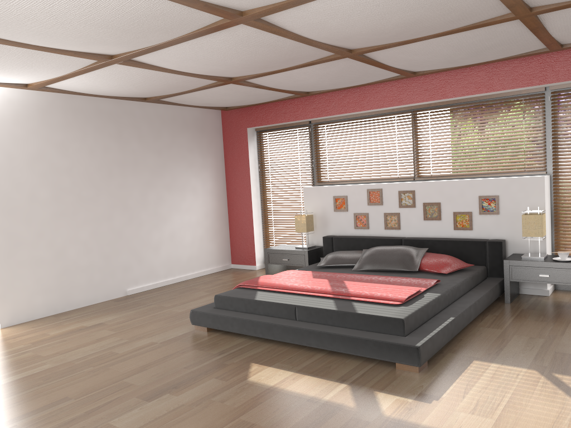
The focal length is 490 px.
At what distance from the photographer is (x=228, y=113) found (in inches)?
292

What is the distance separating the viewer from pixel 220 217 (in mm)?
7487

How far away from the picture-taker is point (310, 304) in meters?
3.98

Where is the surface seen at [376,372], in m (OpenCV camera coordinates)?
(0.61, 1.06, 3.30)

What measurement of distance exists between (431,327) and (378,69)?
8.70 ft

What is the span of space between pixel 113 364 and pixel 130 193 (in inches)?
114

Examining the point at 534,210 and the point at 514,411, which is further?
the point at 534,210

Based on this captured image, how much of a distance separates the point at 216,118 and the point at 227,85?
2082 mm

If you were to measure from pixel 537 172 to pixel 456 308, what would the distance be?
204 cm

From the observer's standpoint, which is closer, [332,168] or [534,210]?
[534,210]

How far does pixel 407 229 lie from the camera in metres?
5.79

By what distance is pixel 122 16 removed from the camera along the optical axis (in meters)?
2.90

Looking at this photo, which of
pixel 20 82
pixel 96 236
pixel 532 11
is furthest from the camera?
pixel 96 236

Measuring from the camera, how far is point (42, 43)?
3.41 meters

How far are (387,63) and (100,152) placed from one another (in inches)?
136

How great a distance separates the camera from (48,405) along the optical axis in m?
3.10

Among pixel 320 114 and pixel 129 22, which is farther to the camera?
pixel 320 114

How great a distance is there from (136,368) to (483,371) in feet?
7.94

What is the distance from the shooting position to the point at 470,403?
2787 millimetres

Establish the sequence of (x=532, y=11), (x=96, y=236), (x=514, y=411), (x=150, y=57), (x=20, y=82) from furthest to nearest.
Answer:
(x=96, y=236)
(x=20, y=82)
(x=150, y=57)
(x=532, y=11)
(x=514, y=411)

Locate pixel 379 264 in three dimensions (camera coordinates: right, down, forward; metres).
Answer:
(0.97, 0.52, 5.11)

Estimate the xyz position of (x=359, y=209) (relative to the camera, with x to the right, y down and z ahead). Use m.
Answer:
(0.92, -0.05, 6.14)

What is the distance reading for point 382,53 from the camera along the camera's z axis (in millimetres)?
4331
